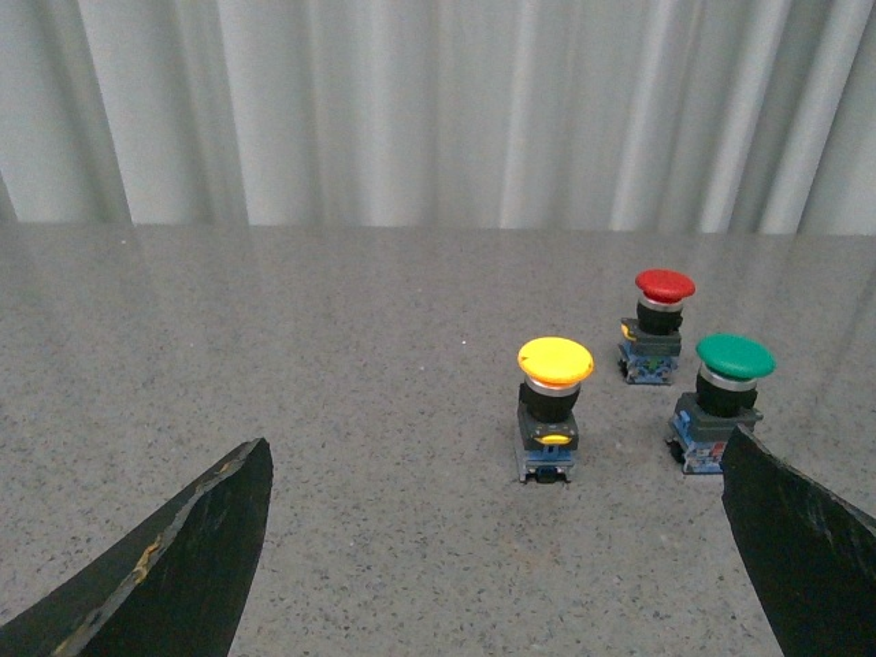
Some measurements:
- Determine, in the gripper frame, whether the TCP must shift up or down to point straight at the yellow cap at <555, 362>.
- down
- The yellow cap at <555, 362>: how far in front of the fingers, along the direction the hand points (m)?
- 0.156 m
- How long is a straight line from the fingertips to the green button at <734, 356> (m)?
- 0.231 m
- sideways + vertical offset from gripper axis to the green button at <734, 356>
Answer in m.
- 0.145 m to the right; 0.080 m down
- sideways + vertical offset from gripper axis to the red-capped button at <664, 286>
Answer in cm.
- 14.0 cm to the right; 8.0 cm down
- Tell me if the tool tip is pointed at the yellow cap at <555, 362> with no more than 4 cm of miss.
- no
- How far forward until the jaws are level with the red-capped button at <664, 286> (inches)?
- 9.7 in
